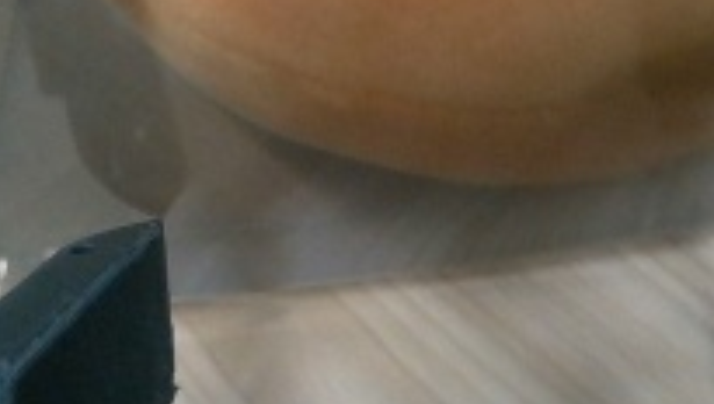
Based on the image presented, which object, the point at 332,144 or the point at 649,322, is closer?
the point at 649,322

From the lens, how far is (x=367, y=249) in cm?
13.6

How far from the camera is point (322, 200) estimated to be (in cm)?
14.3

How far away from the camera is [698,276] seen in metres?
0.126

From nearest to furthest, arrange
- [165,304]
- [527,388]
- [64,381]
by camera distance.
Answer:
[64,381]
[165,304]
[527,388]

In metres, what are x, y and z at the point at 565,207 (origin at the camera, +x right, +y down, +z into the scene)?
(0.038, 0.001, 0.137)

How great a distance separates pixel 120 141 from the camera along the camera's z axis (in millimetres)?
152

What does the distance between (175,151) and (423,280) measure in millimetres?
56

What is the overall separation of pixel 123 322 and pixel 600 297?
8.0 centimetres

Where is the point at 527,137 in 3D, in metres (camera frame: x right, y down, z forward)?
(0.033, -0.012, 0.144)

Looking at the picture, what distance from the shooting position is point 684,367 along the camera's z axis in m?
0.117

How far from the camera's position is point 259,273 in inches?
5.30

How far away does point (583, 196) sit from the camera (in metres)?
0.138

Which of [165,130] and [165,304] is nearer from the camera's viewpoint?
[165,304]

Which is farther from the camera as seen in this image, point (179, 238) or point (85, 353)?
point (179, 238)

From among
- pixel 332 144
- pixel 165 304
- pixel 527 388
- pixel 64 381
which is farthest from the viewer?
pixel 332 144

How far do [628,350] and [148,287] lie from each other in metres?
0.077

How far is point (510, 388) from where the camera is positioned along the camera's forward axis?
4.64 inches

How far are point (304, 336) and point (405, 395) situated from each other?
0.78 inches

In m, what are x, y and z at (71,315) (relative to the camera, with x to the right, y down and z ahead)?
(-0.026, 0.011, 0.071)

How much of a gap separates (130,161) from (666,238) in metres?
0.101

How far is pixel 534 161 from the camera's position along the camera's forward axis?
0.467 ft

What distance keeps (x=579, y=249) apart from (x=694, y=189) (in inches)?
1.02
